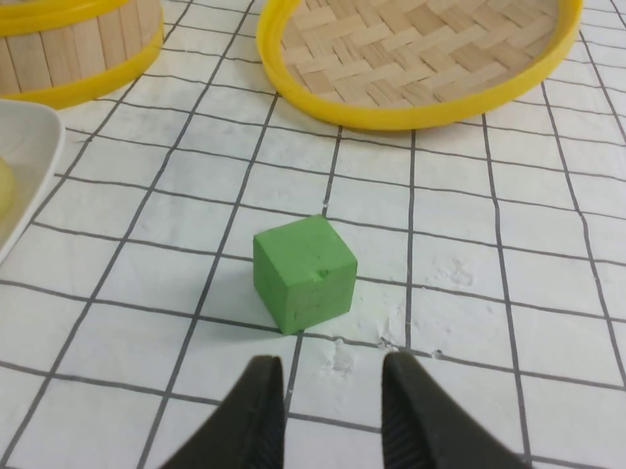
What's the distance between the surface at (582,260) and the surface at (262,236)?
17.2 cm
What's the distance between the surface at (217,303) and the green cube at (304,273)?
5.3 cm
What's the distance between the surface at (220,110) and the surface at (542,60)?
20.3 cm
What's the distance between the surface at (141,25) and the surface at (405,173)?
20.4 cm
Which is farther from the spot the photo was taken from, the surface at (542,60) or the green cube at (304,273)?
the surface at (542,60)
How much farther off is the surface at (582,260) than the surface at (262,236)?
5.4 cm
